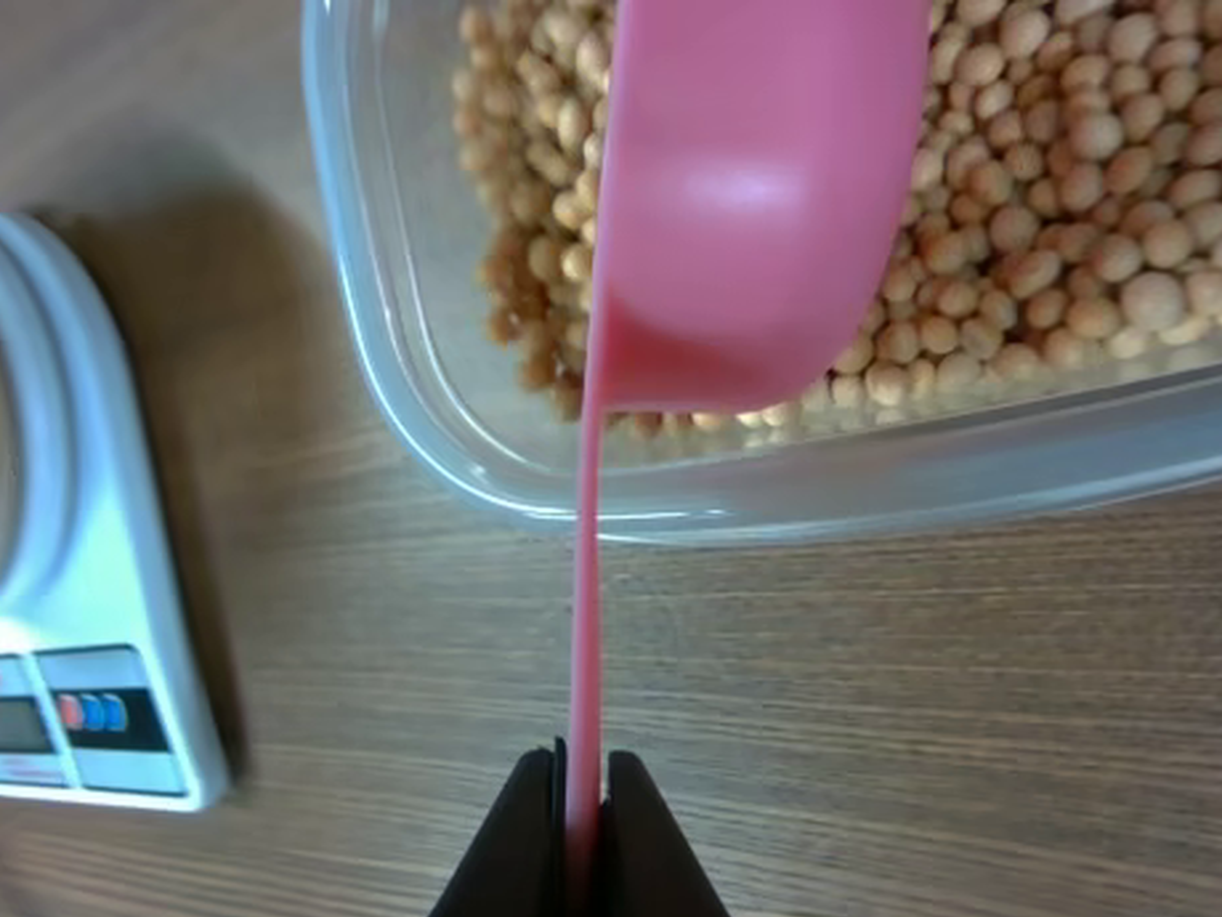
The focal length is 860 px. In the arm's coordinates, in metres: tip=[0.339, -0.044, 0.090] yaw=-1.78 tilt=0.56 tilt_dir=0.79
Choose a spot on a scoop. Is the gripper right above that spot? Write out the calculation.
Scoop: at (766, 91)
Going straight down, the gripper lands at: (810, 585)
Error right in the picture ≈ 0.012 m (as if seen from straight overhead; perspective puts the point's pixel left of the landing spot)
Error up in the picture ≈ 0.078 m
Picture right, in the arm's axes = (cos(yaw), sin(yaw)) = (cos(-1.78), sin(-1.78)) = (-0.208, -0.978)
Picture up, in the arm's axes = (-sin(yaw), cos(yaw)) = (0.978, -0.208)
Move = error right × picture right + error up × picture up = 0.012 × (-0.208, -0.978) + 0.078 × (0.978, -0.208) = (0.074, -0.028) m
Target = tip + move = (0.339, -0.044) + (0.074, -0.028) = (0.413, -0.072) m
Distance to move = √(0.074² + (-0.028)²) = 0.079 m
Lined up (within 0.02 m)? 0.079 ≥ 0.02, so no
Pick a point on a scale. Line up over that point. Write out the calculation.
Scale: at (65, 665)
Going straight down, the gripper lands at: (810, 585)
Error right in the picture ≈ -0.255 m
Error up in the picture ≈ -0.060 m
Picture right, in the arm's axes = (cos(yaw), sin(yaw)) = (cos(-1.78), sin(-1.78)) = (-0.208, -0.978)
Picture up, in the arm's axes = (-sin(yaw), cos(yaw)) = (0.978, -0.208)
Move = error right × picture right + error up × picture up = -0.255 × (-0.208, -0.978) + (-0.060) × (0.978, -0.208) = (-0.006, 0.262) m
Target = tip + move = (0.339, -0.044) + (-0.006, 0.262) = (0.333, 0.218) m
Distance to move = √((-0.006)² + 0.262²) = 0.262 m
Already lined up (within 0.02 m)? 0.262 ≥ 0.02, so no
